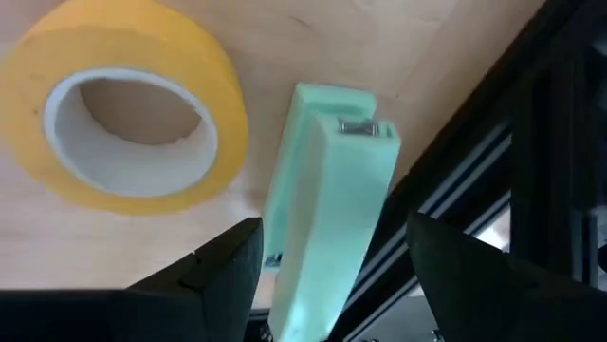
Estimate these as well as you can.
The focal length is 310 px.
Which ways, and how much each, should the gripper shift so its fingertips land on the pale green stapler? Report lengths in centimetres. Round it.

0 left, 1 up, 0 back

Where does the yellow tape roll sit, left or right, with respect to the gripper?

left

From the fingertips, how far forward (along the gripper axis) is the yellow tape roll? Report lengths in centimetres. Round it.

1

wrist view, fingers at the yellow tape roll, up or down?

up

